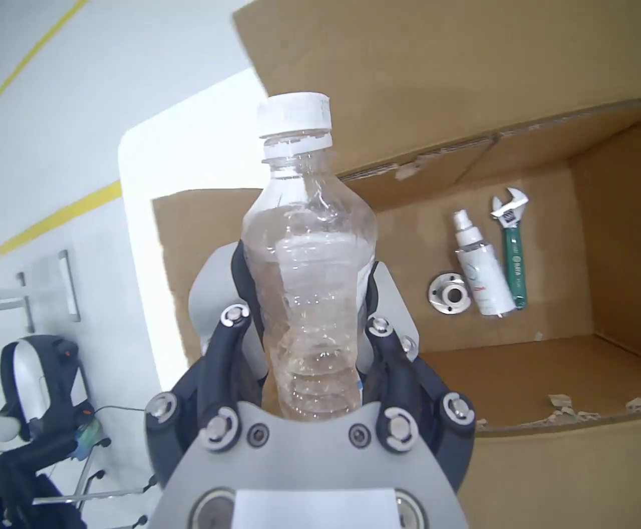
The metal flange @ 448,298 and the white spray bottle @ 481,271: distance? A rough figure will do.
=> I get 5 centimetres.
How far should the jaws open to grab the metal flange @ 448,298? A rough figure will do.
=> Probably around 5 centimetres.
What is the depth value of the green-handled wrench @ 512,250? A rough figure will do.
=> That's 29 centimetres.
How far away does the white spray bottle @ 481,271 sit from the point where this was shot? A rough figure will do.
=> Its depth is about 28 centimetres.
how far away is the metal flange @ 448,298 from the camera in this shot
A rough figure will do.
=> I'd estimate 31 centimetres.
